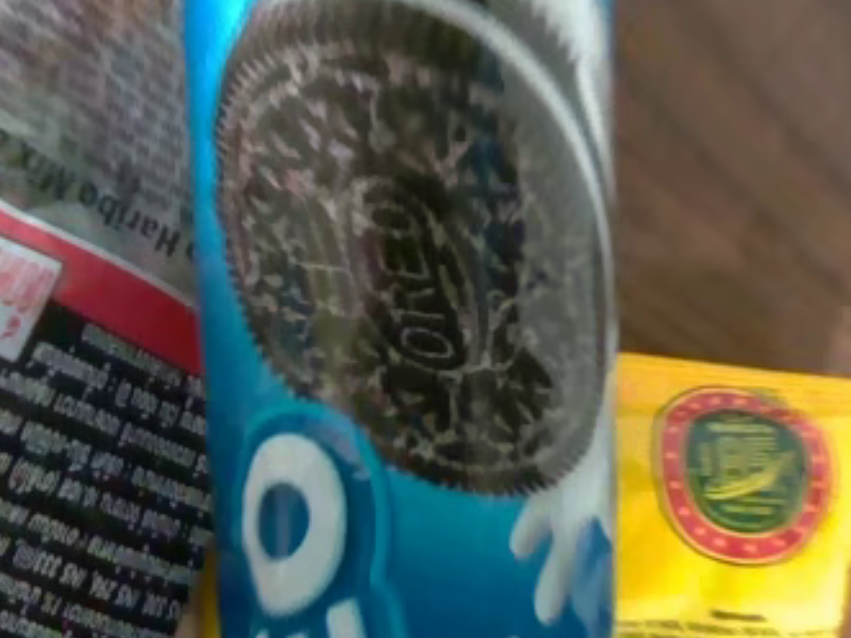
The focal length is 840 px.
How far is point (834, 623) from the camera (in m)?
0.127
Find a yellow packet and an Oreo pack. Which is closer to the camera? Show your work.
Yellow packet: at (749, 448), depth ≈ 12.3 cm
Oreo pack: at (399, 93), depth ≈ 6.9 cm
Comparison: 6.9 < 12.3
Answer: Oreo pack
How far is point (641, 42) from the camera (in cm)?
13.0
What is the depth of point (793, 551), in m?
0.124
